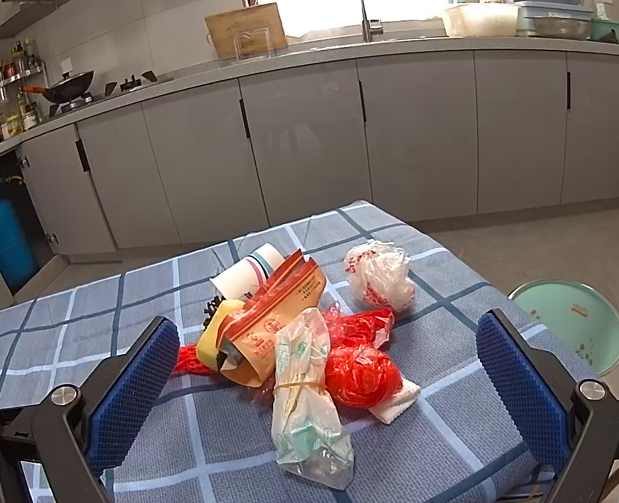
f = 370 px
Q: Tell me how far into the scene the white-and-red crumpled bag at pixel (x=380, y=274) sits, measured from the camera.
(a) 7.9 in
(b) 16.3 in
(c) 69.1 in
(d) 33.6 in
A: b
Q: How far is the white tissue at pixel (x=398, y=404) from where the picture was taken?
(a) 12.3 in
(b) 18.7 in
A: a
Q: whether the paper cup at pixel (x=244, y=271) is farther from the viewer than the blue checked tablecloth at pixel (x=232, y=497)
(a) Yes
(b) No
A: a
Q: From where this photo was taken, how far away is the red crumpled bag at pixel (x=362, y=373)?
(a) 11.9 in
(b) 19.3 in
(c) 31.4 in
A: a
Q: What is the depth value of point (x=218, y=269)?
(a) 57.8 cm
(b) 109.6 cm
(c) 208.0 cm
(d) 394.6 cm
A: a
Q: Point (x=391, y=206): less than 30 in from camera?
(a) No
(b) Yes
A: a
